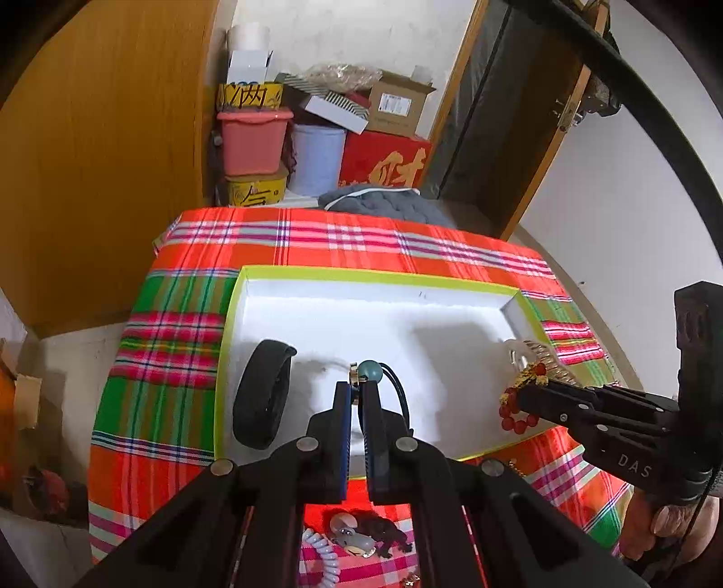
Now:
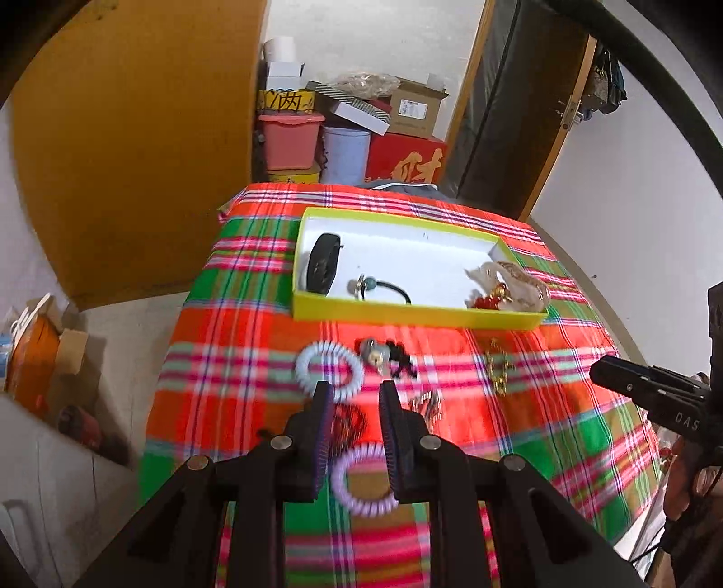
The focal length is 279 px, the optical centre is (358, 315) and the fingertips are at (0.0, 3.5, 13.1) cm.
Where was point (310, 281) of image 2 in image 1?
[242, 432]
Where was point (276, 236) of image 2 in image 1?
[204, 311]
